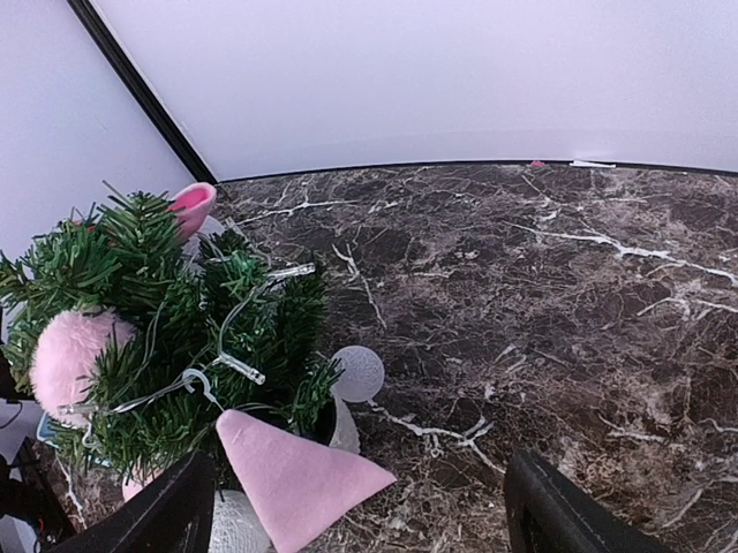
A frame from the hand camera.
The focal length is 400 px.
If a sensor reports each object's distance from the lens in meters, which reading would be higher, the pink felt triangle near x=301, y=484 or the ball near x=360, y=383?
the ball
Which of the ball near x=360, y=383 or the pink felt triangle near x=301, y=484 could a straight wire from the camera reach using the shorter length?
the pink felt triangle
